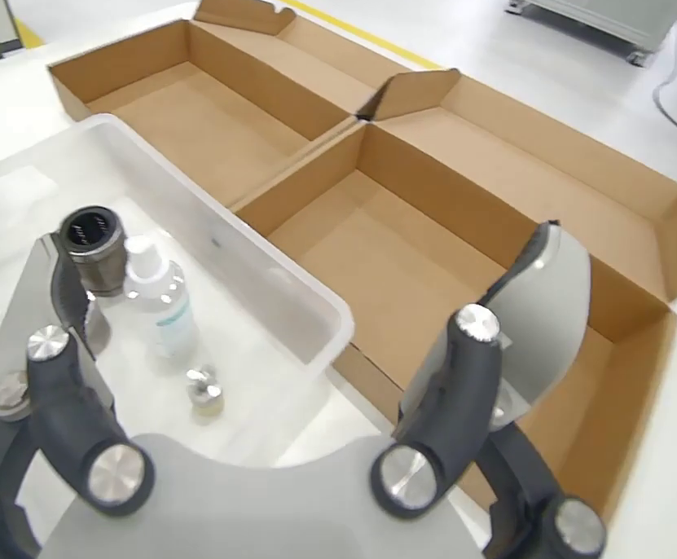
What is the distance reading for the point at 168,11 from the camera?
604mm

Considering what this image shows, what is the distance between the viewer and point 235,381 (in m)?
0.319

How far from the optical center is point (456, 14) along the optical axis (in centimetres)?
223.2

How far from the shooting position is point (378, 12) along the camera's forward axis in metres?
2.061

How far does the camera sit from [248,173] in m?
0.429

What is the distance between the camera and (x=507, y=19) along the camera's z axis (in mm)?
2303

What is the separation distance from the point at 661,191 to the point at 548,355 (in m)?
0.539

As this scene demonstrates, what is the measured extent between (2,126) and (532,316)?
58.7cm

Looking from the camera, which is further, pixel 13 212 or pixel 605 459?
pixel 13 212

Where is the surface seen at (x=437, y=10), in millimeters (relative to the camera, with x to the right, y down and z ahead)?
(627, -1637, 2217)

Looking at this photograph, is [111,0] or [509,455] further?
[111,0]

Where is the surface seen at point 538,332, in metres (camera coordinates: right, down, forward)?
(0.043, 0.011, 0.093)

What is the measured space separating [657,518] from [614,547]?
0.151ft

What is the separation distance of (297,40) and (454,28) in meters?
1.953

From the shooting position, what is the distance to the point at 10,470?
75 mm

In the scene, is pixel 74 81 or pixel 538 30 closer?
pixel 74 81

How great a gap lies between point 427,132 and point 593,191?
0.228 metres

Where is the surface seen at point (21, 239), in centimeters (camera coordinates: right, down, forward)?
(-30.7, -3.4, 33.6)

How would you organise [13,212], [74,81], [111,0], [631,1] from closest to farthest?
[13,212] → [74,81] → [111,0] → [631,1]

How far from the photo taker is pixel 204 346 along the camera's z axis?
32.8cm

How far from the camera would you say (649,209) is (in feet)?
1.622

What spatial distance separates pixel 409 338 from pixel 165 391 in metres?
0.206

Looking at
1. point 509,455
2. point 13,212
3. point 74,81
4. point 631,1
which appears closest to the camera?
point 509,455
